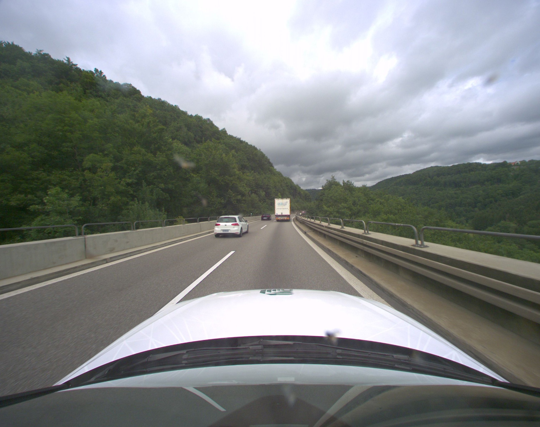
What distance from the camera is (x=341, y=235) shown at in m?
8.17

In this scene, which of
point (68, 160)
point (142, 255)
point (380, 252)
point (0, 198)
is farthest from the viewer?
point (68, 160)

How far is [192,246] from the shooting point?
31.0 feet

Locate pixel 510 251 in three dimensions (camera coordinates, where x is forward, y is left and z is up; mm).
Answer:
(39433, -46228, -7518)

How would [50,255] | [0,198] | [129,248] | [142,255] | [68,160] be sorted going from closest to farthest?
[50,255]
[142,255]
[129,248]
[0,198]
[68,160]

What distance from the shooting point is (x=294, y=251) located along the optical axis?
785 cm

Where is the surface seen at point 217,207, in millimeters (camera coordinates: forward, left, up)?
(32476, 9035, 833)

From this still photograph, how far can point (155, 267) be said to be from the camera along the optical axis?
5.84 metres

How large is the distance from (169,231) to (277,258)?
7661 mm

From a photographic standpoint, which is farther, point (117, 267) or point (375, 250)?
point (117, 267)

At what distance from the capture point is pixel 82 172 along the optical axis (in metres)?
23.6

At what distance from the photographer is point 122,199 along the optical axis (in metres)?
22.7

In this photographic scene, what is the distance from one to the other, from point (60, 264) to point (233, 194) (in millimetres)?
30636

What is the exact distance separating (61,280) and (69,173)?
2595cm

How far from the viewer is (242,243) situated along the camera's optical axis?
10451mm

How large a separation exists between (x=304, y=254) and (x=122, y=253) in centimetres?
655

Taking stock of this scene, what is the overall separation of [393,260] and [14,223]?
102 ft

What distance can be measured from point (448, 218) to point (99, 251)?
83799 mm

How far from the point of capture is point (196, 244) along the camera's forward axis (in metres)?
10.4

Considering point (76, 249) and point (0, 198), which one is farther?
point (0, 198)

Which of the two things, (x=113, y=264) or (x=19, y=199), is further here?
(x=19, y=199)

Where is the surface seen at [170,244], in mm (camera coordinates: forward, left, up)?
(10053, 5148, -1593)

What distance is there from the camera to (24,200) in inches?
677
